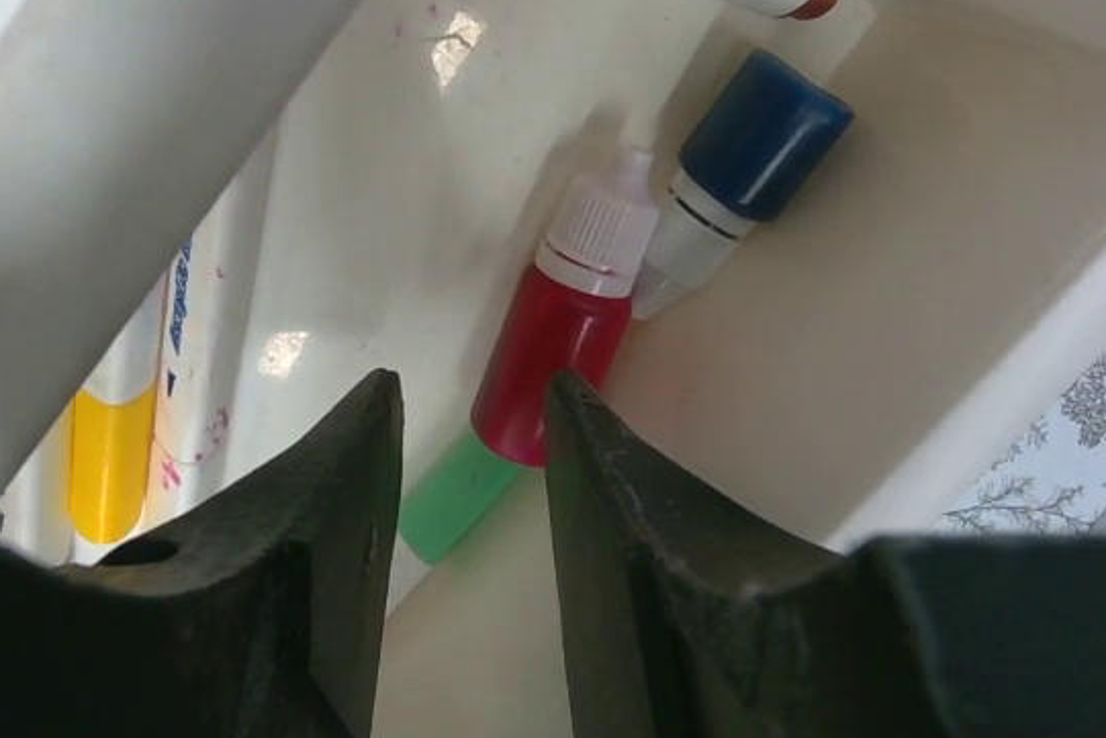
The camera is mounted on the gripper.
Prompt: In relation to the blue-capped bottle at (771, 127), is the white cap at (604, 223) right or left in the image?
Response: Left.

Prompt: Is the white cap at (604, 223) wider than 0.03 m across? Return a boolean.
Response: False

